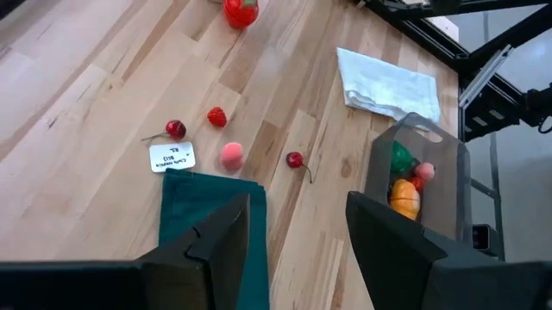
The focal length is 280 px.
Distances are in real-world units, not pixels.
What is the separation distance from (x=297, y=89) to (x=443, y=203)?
12.19 inches

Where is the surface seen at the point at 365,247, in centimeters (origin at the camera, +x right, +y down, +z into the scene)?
(2.8, 2.9, 8.9)

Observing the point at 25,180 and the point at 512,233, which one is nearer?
the point at 25,180

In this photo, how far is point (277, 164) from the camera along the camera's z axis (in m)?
0.398

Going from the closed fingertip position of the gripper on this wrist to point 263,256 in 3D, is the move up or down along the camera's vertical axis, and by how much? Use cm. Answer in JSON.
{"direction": "down", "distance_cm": 10.0}

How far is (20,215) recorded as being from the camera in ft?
0.866

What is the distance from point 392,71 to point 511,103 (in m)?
0.410

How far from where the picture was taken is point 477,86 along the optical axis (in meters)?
0.642

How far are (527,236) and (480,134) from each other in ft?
6.585

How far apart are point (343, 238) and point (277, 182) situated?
127 millimetres

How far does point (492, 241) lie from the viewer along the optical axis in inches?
17.78

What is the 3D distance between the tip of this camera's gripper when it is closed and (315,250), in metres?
0.292

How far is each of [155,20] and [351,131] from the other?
347mm

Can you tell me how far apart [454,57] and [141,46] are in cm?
69.3

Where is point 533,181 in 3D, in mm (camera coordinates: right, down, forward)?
(2297, 212, 2482)

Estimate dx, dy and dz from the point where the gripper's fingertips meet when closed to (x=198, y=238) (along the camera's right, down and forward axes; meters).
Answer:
(-0.029, 0.001, -0.043)

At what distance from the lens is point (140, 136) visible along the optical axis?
33.4 centimetres

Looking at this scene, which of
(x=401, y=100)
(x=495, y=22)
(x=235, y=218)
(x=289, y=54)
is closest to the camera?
(x=235, y=218)

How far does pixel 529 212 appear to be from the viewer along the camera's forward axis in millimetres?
2283

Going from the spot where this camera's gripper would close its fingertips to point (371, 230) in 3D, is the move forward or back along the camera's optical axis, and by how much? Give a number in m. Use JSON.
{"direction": "back", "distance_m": 0.025}

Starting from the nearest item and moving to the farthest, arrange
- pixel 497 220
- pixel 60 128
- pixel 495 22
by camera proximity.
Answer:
pixel 60 128, pixel 495 22, pixel 497 220

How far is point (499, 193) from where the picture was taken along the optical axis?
2.211 m

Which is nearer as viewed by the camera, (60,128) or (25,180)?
(25,180)

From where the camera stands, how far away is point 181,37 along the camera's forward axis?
0.402m

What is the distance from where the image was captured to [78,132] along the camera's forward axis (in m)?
0.307

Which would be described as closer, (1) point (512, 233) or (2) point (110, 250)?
(2) point (110, 250)

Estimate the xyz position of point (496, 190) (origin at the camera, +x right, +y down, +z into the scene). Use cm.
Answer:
(174.2, 26.4, 220.1)
